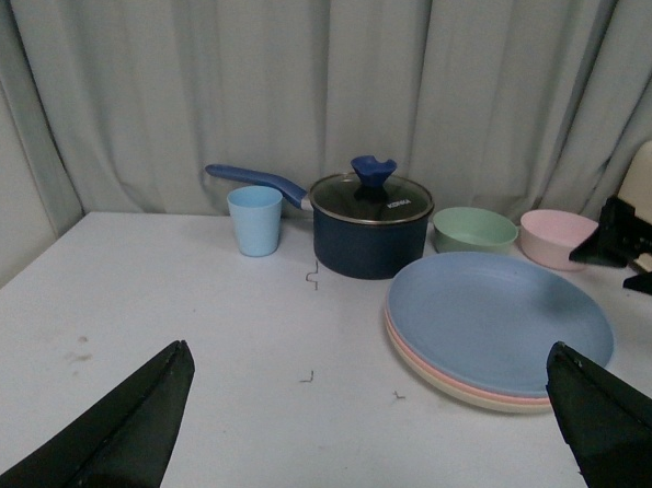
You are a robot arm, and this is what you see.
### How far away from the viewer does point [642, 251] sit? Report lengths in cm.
39.2 cm

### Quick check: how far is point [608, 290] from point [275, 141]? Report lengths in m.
0.499 m

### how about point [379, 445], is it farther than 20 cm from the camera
yes

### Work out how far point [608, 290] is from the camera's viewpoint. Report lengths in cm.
57.3 cm

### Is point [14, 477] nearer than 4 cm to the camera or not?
no

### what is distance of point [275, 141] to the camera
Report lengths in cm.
64.6 cm

